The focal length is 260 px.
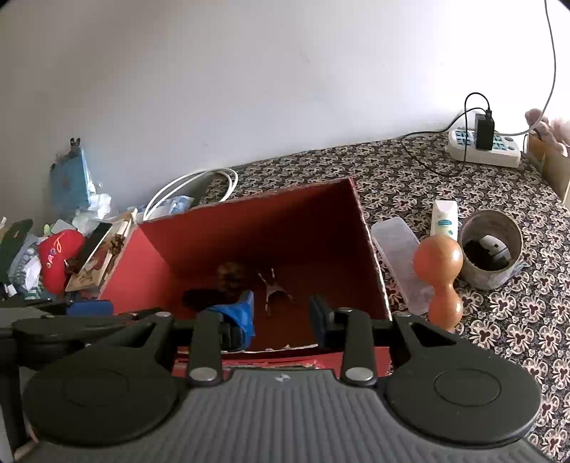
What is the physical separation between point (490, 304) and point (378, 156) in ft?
1.229

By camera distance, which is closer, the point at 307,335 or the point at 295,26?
the point at 307,335

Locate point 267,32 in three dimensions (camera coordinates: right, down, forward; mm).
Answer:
(-31, -406, 425)

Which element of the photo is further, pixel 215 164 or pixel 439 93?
pixel 215 164

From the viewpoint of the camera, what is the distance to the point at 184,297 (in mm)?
354

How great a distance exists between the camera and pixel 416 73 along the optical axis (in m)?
0.446

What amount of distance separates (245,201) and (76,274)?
50.6 centimetres

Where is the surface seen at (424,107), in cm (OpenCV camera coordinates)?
(32.3, -28.7, 49.7)

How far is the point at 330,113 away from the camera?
1.777 feet

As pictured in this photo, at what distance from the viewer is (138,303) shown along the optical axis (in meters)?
0.300

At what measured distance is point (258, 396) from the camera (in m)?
0.050

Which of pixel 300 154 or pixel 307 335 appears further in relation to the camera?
pixel 300 154

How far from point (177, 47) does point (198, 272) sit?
482 mm

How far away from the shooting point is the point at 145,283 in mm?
323

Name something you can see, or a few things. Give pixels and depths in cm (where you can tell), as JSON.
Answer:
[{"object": "power strip", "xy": [502, 156], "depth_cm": 36.8}, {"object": "clear plastic case", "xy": [399, 256]}, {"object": "white tube", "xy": [444, 219], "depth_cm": 32.4}, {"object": "round container", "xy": [492, 246], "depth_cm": 26.6}]

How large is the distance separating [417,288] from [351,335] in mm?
256

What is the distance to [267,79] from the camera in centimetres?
49.9

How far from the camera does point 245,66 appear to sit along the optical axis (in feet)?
1.574
